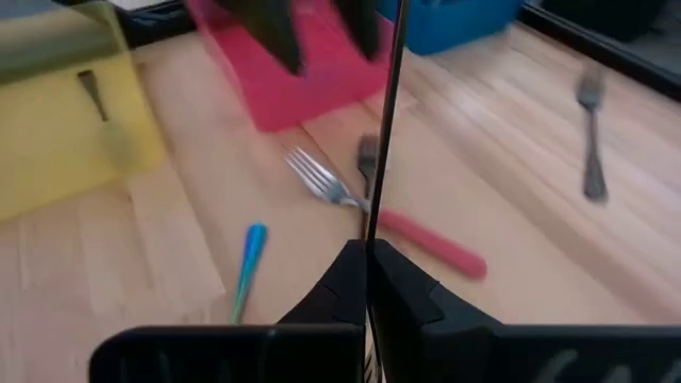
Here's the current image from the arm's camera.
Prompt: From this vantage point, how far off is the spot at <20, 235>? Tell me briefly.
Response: The spot at <20, 235> has a depth from the camera of 29.9 cm.

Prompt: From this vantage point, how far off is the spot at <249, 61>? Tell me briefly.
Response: The spot at <249, 61> has a depth from the camera of 45.7 cm.

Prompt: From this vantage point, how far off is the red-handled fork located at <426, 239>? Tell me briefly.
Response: The red-handled fork located at <426, 239> has a depth from the camera of 28.7 cm.

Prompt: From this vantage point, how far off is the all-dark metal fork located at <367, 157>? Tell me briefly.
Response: The all-dark metal fork located at <367, 157> has a depth from the camera of 33.5 cm.

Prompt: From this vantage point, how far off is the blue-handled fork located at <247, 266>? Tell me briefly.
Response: The blue-handled fork located at <247, 266> has a depth from the camera of 27.6 cm.

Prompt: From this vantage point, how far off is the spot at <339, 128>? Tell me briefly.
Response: The spot at <339, 128> has a depth from the camera of 37.7 cm.

